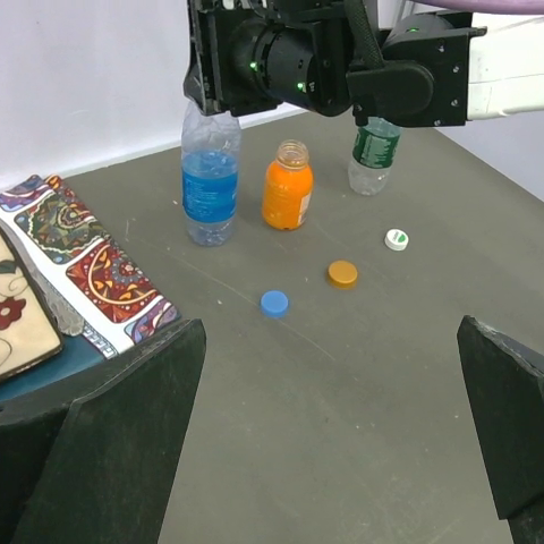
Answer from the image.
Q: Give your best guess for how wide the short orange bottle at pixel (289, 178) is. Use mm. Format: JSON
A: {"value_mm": 62}
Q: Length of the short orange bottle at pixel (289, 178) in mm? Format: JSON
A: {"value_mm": 120}
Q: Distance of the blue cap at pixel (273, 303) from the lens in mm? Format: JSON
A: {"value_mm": 525}
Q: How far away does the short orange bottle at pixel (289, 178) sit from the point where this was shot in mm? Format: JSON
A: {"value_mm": 560}
